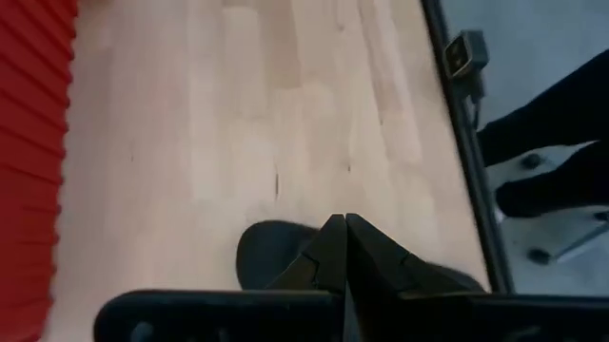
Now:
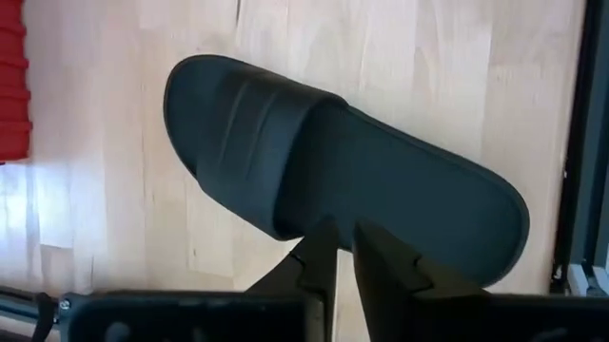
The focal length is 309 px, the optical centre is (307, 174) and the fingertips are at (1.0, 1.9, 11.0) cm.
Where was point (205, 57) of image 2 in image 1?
[256, 224]
